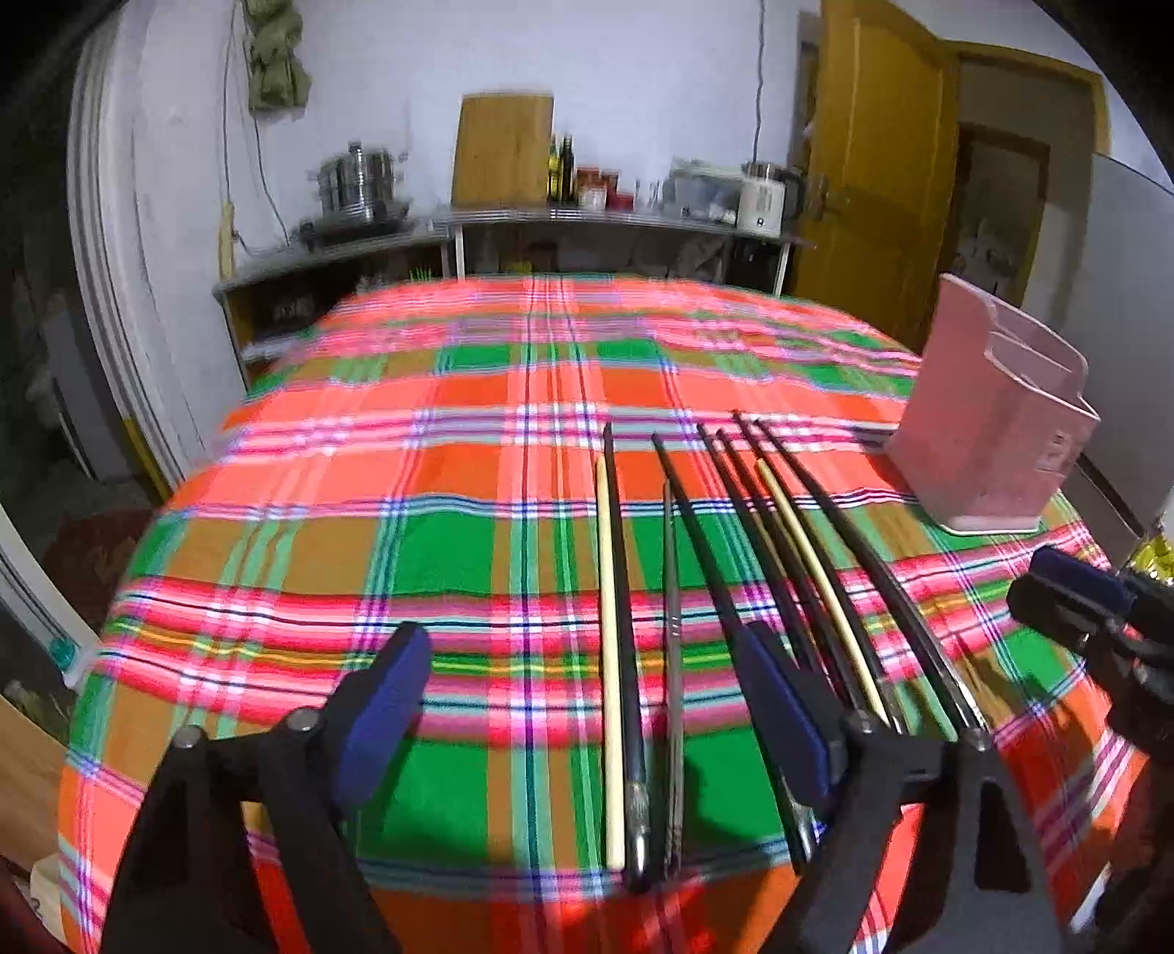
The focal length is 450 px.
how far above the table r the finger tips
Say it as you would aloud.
three centimetres
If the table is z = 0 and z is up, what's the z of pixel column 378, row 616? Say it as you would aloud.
zero centimetres
